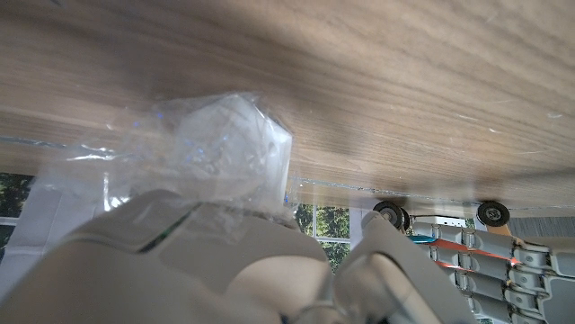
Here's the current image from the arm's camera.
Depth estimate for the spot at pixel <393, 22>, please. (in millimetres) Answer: It's about 46 mm away.
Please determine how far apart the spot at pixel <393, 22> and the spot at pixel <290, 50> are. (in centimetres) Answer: It's about 2.6 cm.
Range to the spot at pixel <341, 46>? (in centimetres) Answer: 5.3 cm from the camera.
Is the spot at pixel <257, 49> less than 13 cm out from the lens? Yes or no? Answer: yes
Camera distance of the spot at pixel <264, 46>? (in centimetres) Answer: I'd say 5.5 cm.
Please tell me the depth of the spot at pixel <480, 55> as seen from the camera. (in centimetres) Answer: Depth: 5.3 cm.
